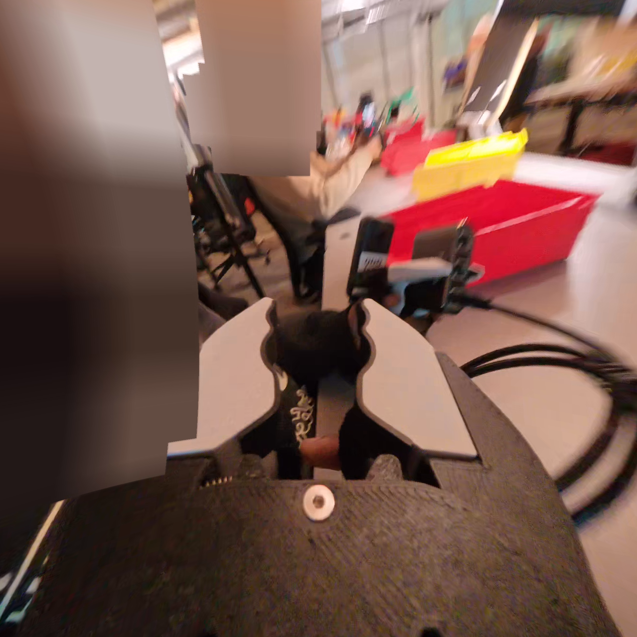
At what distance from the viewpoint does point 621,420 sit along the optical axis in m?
0.242

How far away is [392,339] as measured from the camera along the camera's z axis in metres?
0.098

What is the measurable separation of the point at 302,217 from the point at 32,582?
1034 mm

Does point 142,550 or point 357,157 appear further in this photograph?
point 357,157

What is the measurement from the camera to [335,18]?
15.339 feet

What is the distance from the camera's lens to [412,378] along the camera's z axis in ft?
0.270

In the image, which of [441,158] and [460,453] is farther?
[441,158]

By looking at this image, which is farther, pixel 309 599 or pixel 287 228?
pixel 287 228

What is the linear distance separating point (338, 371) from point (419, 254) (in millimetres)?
195

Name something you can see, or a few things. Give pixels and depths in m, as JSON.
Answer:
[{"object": "yellow bin", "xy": [468, 165], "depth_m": 0.785}, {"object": "red bin", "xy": [510, 227], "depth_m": 0.383}, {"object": "switch", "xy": [370, 255], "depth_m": 0.344}]

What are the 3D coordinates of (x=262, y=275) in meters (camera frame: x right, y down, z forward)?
(-0.560, -0.431, 2.663)

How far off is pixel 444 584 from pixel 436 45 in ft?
22.760

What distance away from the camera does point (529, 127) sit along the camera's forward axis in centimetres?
435.0

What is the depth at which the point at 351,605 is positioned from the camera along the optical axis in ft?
0.127

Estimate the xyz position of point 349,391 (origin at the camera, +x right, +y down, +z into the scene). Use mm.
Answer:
(41, 97, 353)

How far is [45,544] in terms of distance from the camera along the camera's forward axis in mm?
150

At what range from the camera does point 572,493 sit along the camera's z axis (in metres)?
0.213

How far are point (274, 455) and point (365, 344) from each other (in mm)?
238
